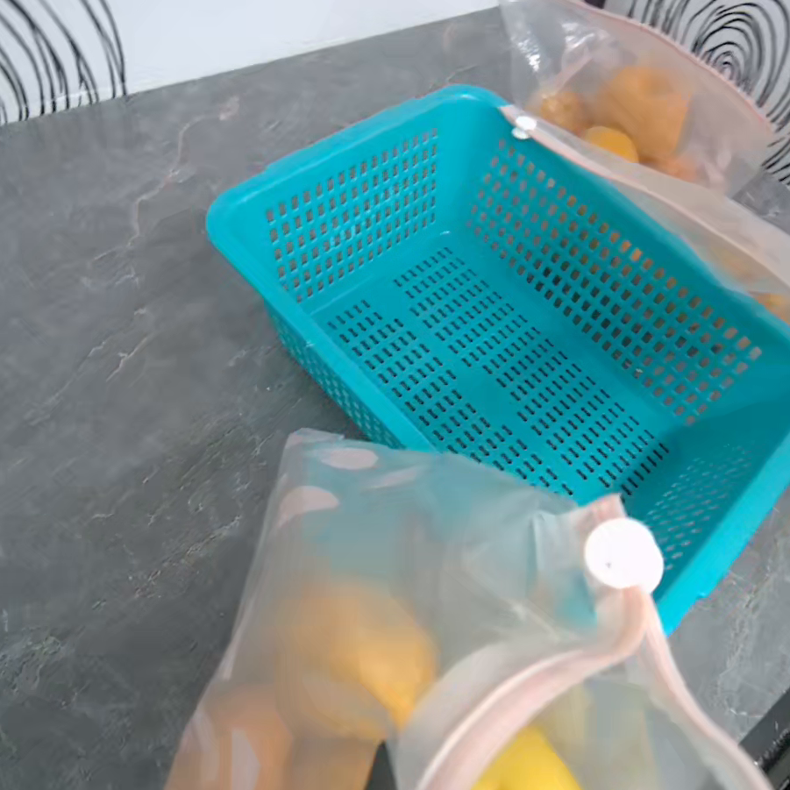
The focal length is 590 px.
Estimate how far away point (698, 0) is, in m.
0.711
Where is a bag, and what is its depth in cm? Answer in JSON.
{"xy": [622, 102], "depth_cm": 51.7}
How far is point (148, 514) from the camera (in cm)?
37.6
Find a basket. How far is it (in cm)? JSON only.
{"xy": [505, 321], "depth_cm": 49.6}
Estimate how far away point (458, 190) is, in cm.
50.1
